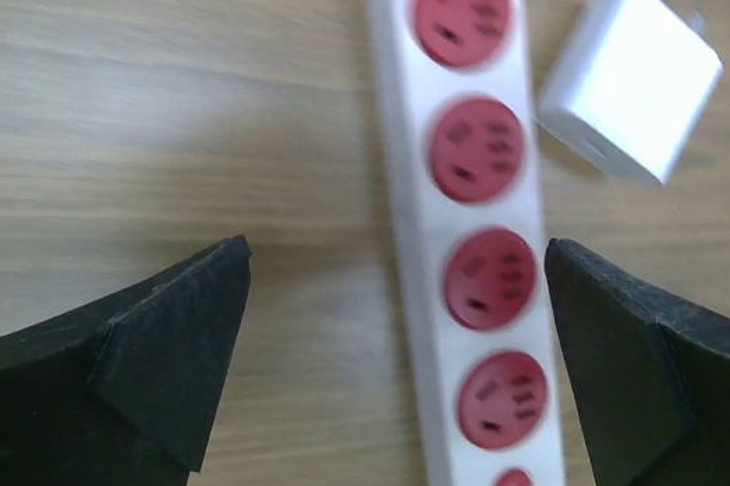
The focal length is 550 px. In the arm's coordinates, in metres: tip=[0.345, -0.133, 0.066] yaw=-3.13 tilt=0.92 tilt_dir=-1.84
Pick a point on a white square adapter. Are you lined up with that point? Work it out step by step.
White square adapter: at (628, 81)
Where the gripper would land if lowered vertically: (353, 231)
Error right in the image ≈ 0.097 m
Error up in the image ≈ 0.055 m
Image right, in the arm's axes = (cos(yaw), sin(yaw)) = (cos(-3.13), sin(-3.13)) = (-1.000, -0.012)
Image up, in the arm's axes = (-sin(yaw), cos(yaw)) = (0.012, -1.000)
Move = error right · image right + error up · image up = 0.097 · (-1.000, -0.012) + 0.055 · (0.012, -1.000) = (-0.096, -0.056) m
New position = tip + move = (0.345, -0.133) + (-0.096, -0.056) = (0.249, -0.189) m
Length of the move = √((-0.096)² + (-0.056)²) = 0.111 m
Lined up (within 0.02 m)? 0.111 ≥ 0.02, so no
